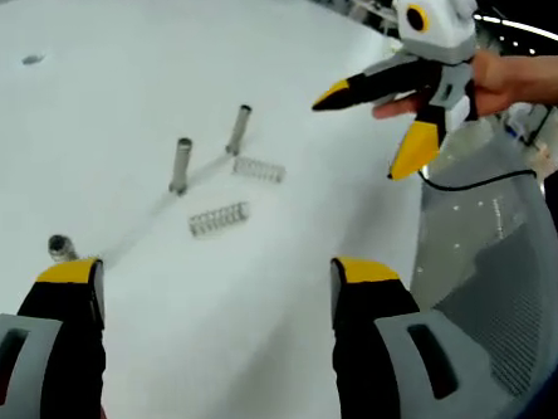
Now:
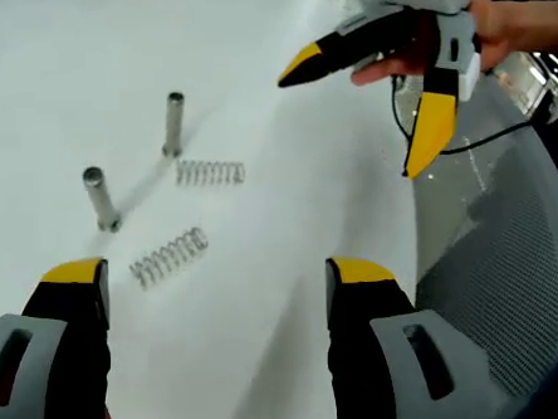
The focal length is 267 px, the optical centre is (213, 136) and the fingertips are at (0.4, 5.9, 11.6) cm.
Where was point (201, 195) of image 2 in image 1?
[249, 185]
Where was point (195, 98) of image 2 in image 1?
[255, 115]
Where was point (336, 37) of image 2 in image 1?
[362, 77]
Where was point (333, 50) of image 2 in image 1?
[358, 87]
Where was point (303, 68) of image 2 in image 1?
[333, 98]
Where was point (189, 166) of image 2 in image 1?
[243, 162]
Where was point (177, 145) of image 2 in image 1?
[237, 146]
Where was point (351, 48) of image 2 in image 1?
[373, 87]
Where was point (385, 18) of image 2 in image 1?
[402, 65]
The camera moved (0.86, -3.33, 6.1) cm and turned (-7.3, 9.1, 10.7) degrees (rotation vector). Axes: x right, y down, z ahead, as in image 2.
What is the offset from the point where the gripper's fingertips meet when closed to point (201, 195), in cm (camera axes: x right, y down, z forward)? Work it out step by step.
Same point in image 1: (249, 185)
Lens distortion: small
Corrected for the turn = (249, 185) rotated by (7.3, -9.1, -10.7) degrees = (211, 147)
Disparity in y = 147 - 195 = -48 px
Pixels from centre = 147 - 136 = 11 px
Depth = (focal length * move down - pixels from centre * move ahead) / disparity = (267 * (-3.33) - 11 * 6.1) / (-48) = (-889.11 - 67.1) / (-48) = -956.21 / (-48) = 19.9 cm
Right of the camera = (x - centre x) * depth / focal length = (201 - 213) * 19.9 / 267 = -0.9 cm
Down from the camera = (y - centre y) * depth / focal length = (195 - 136) * 19.9 / 267 = 4.4 cm
From the fingertips = (right, down, depth) - fingertips = (-0.9, 4.4, 19.9) - (0.4, 5.9, 11.6) = (-1.3, -1.5, 8.3) cm
Between the fingers? no
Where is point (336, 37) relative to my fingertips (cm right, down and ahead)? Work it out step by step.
Same point in image 1: (362, 77)
Lens distortion: too large to triangulate
Depth ~ 19.2 cm
Right of the camera ~ 10.1 cm
Down from the camera ~ -8.2 cm
From the fingertips = (right, down, depth) - fingertips = (10.1, -8.2, 19.2) - (0.4, 5.9, 11.6) = (9.7, -14.1, 7.6) cm
Between the fingers? no
